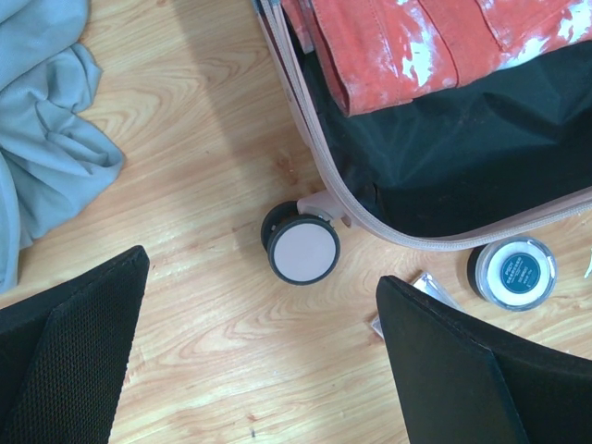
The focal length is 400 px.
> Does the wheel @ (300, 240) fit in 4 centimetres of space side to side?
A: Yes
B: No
B
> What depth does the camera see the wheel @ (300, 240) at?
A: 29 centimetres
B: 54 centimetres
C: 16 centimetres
A
